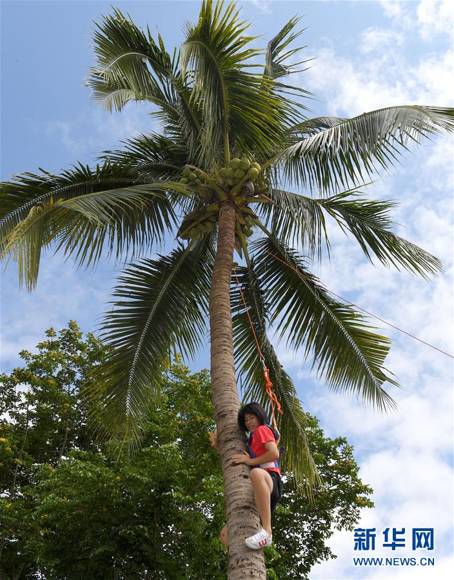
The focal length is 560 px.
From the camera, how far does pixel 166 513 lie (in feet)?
36.2

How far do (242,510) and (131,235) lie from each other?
4.49m

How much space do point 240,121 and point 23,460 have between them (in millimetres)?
10594

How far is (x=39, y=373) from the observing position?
1460cm

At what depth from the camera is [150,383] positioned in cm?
696

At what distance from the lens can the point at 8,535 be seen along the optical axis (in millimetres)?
11805

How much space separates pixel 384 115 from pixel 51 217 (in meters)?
3.83

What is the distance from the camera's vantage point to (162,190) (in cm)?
646

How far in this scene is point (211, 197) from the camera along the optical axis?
6.79m

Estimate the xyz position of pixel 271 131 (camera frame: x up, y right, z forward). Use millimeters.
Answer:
(1983, 552, 7059)

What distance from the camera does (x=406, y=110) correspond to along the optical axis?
20.2 feet

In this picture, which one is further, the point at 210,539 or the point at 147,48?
the point at 210,539

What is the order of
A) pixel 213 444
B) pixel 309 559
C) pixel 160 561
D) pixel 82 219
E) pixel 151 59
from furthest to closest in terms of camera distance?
pixel 309 559 → pixel 160 561 → pixel 151 59 → pixel 82 219 → pixel 213 444

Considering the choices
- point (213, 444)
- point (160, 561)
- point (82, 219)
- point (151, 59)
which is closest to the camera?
point (213, 444)

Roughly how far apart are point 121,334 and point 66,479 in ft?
17.8

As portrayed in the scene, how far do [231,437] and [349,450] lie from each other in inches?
472

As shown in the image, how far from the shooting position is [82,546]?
1137cm

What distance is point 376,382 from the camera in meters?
7.25

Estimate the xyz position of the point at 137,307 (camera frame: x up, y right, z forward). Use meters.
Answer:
(-0.22, -1.14, 7.18)

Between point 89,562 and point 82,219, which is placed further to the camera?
point 89,562

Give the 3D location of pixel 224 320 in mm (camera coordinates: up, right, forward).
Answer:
(-310, -29, 5648)

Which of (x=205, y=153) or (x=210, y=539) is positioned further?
(x=210, y=539)

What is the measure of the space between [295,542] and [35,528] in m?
6.53
